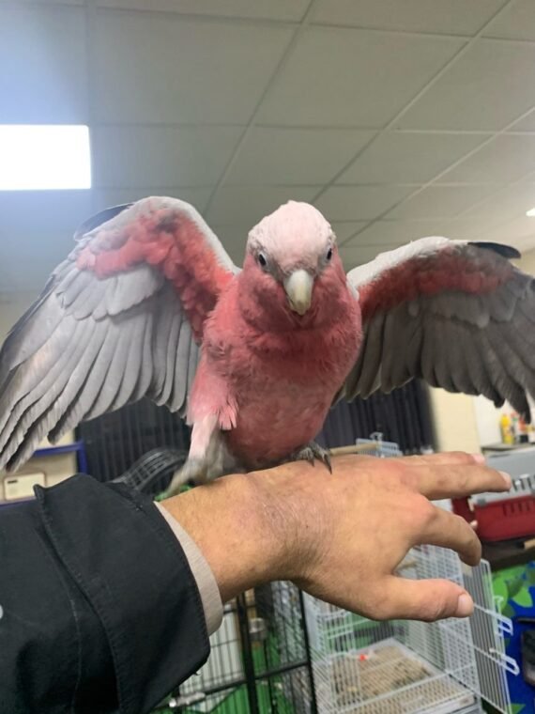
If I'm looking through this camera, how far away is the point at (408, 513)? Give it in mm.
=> 1092 mm or so.
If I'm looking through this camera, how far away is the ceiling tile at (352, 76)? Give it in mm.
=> 2004 mm or so.
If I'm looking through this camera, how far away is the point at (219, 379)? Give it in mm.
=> 1247 mm or so.
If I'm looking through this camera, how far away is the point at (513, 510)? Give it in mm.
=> 2424 mm or so.
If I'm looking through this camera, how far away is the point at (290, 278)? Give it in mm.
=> 1051 mm or so.
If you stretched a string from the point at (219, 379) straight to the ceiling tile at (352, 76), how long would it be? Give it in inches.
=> About 43.1 in.
